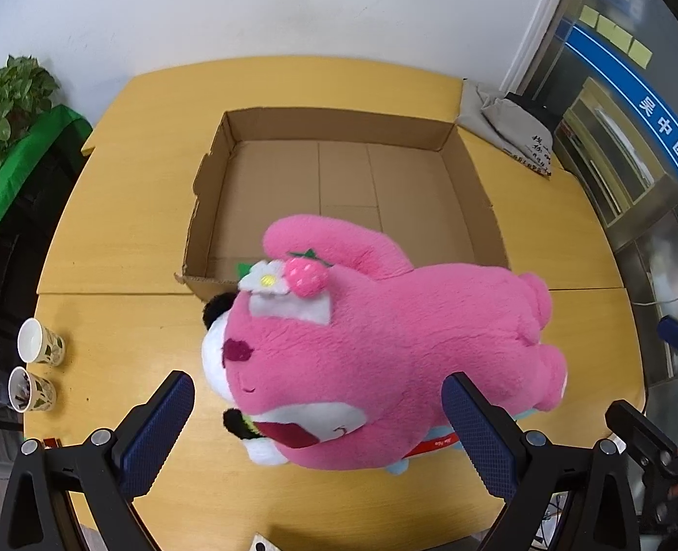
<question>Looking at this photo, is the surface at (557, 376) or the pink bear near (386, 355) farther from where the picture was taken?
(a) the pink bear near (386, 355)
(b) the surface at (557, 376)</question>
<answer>(b) the surface at (557, 376)</answer>
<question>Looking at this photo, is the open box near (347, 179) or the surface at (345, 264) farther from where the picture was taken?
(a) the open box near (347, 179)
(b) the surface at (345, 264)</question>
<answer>(a) the open box near (347, 179)</answer>
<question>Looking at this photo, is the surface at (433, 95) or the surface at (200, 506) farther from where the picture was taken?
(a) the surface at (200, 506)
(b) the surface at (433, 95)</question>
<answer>(b) the surface at (433, 95)</answer>
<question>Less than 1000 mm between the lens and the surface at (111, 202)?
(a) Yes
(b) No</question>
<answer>(a) Yes</answer>
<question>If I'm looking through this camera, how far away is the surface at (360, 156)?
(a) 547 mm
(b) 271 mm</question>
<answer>(a) 547 mm</answer>
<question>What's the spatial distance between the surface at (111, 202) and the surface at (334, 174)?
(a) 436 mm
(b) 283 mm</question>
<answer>(a) 436 mm</answer>
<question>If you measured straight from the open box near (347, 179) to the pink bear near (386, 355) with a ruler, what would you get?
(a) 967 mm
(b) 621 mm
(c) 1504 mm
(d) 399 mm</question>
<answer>(d) 399 mm</answer>
